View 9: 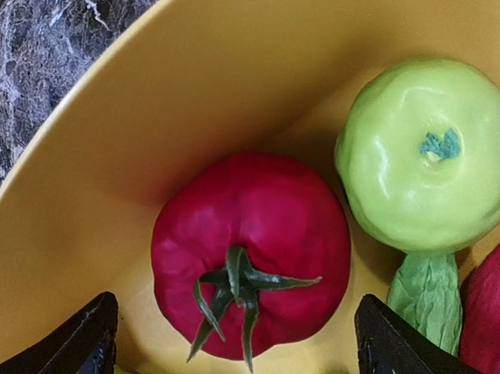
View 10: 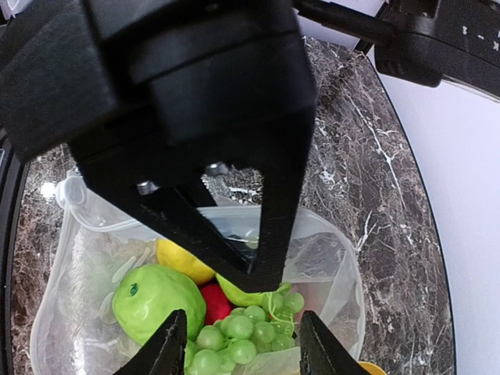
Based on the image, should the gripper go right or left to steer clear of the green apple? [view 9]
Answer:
left
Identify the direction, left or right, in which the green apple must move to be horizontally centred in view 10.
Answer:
right
